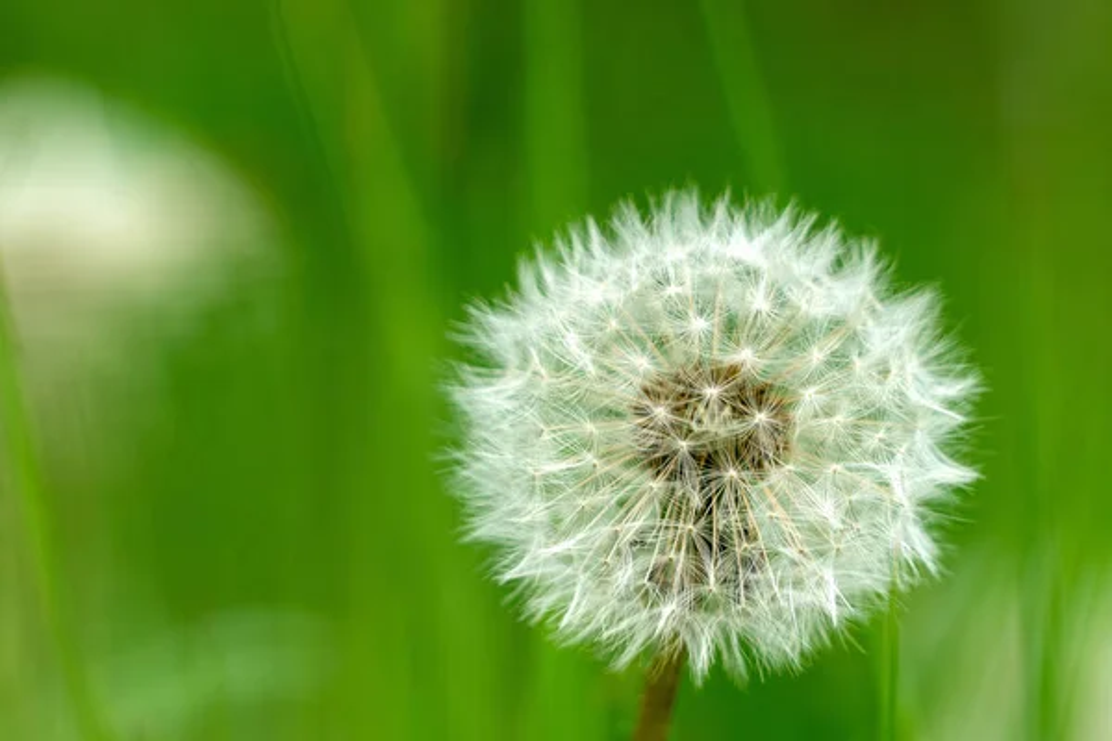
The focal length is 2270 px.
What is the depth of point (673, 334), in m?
0.199
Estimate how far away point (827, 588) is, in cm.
18.7
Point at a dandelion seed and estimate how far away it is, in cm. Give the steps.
Pixel: (707, 436)
Opposite edges: (458, 451), (962, 421)
Apparent size = √((962 − 458)² + (451 − 421)²) = 505 px
Actual size ≈ 4.4 cm
Depth = focal length × actual size / apparent size = 2270 × 4.4 / 505 = 19.8 cm
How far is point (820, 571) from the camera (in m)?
0.189
